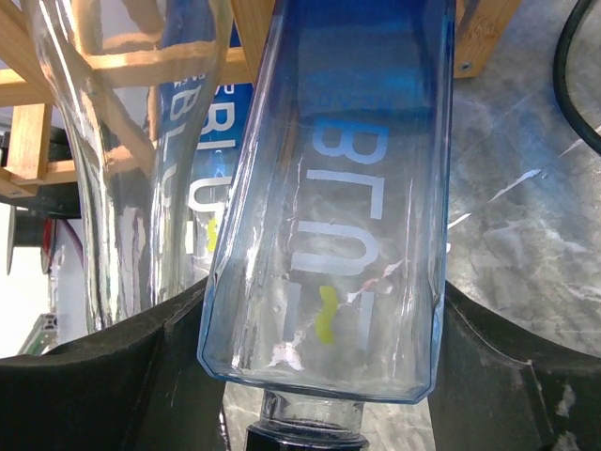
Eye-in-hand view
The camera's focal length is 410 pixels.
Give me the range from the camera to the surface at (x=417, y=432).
~9 inches
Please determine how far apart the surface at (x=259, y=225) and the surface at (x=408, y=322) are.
~2 inches
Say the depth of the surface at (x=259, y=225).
~4 inches
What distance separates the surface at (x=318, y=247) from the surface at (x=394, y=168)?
~1 inch
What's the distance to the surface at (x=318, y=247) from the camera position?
~4 inches
